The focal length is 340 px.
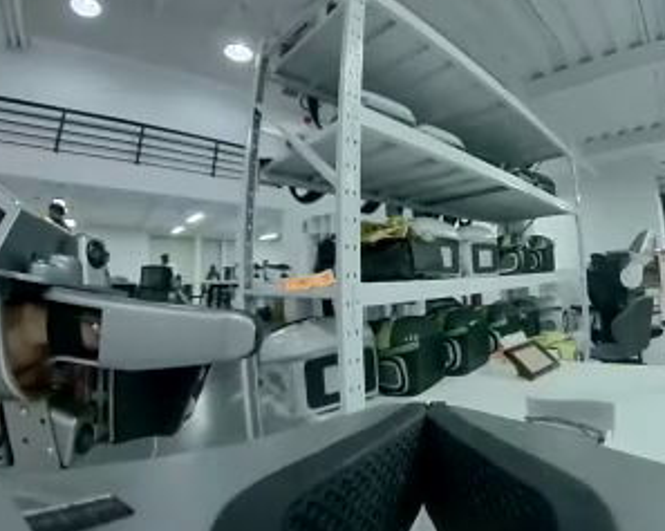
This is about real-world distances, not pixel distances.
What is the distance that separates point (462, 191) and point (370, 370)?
930 millimetres

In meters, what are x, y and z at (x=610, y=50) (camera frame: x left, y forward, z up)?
(-2.227, 1.859, 1.827)

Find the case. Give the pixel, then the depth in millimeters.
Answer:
(574, 422), 431 millimeters

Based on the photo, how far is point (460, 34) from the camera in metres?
2.151

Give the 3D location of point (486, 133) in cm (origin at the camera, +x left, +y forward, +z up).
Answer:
(-85.6, 169.6, 76.1)

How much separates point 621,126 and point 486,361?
13.395 feet

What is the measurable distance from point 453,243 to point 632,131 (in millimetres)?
4215

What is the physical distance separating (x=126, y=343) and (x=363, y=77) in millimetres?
1385

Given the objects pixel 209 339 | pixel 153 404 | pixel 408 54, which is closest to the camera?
pixel 209 339

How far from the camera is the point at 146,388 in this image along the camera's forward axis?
0.622 feet

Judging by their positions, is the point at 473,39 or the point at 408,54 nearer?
the point at 408,54

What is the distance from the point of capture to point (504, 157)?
2.066 m

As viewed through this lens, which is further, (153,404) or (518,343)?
(518,343)

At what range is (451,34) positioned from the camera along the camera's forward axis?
85.38 inches

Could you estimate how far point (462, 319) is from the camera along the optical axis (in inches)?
49.93

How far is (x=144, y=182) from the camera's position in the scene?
586.7 centimetres

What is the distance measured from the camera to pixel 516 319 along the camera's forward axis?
1.466 meters

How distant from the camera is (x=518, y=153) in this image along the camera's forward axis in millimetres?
1938
